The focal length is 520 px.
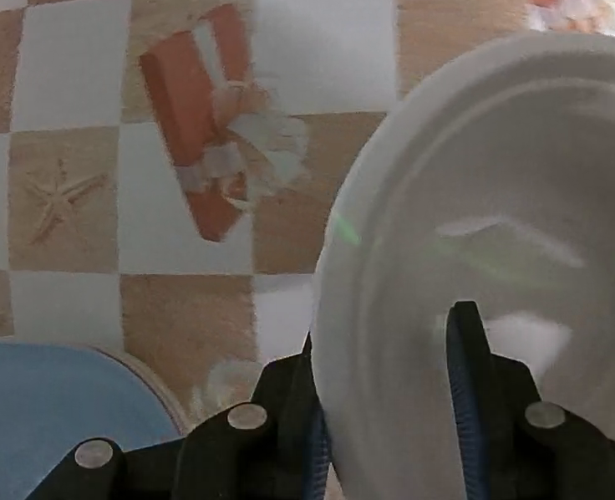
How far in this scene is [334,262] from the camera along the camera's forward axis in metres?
0.096

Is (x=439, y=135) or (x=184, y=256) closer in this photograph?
(x=439, y=135)

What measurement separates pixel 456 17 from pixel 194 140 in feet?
0.412

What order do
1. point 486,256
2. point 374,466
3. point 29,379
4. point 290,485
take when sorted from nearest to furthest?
point 290,485, point 374,466, point 486,256, point 29,379

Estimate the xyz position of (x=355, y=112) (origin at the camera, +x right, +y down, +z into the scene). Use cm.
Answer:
(1.9, -5.6, 20.6)

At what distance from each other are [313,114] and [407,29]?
55 millimetres

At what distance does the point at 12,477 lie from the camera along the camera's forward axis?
0.210 meters

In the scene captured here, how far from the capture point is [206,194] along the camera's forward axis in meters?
0.214

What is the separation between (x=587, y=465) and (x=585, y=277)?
0.247 feet

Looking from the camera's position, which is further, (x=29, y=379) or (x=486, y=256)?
(x=29, y=379)

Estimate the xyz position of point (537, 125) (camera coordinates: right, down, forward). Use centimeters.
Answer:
(5.2, -2.8, 10.6)

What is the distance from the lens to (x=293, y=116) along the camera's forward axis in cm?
20.9

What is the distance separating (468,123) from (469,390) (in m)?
0.055

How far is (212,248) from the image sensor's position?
8.45 inches

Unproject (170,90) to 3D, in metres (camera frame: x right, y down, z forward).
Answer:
(-0.063, -0.068, 0.215)

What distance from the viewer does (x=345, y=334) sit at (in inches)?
3.82

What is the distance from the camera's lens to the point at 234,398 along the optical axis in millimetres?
216

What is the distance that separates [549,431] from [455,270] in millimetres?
58

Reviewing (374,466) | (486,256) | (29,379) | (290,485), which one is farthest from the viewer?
(29,379)

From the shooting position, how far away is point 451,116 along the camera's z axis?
0.099 m

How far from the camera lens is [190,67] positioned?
213 mm

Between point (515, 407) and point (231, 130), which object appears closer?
point (515, 407)

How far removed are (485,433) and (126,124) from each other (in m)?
0.197
